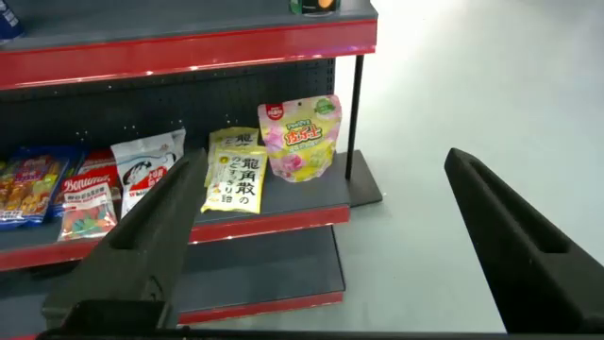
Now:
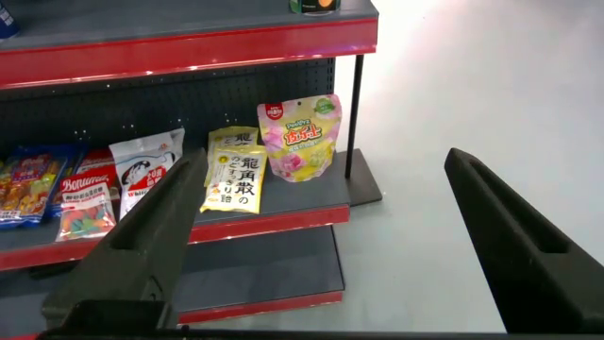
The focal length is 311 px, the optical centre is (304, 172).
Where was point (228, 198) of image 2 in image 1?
[229, 198]
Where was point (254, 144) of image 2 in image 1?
[254, 145]
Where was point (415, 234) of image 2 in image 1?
[416, 235]
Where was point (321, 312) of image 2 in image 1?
[321, 312]
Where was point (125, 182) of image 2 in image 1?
[126, 182]
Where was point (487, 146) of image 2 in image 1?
[487, 147]
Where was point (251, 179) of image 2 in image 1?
[252, 180]
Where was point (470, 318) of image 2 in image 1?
[471, 319]
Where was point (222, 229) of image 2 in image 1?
[222, 228]
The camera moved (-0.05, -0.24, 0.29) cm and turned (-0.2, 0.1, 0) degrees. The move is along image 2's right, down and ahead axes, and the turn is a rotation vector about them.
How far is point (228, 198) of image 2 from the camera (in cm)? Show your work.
In image 1: (229, 198)
Lens distortion: small
With the camera's turn undone = (229, 198) rotated by (0.2, -0.1, 0) degrees = (228, 197)
Parallax in y = 197 - 198 = -1 px, too small to triangulate
Estimated depth: about 70.1 cm
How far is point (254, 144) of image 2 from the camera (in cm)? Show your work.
In image 1: (254, 145)
Lens distortion: small
With the camera's turn undone = (254, 145) rotated by (0.2, -0.1, 0) degrees = (253, 144)
Parallax in x = 253 - 254 = -1 px, too small to triangulate
Estimated depth: about 81.4 cm
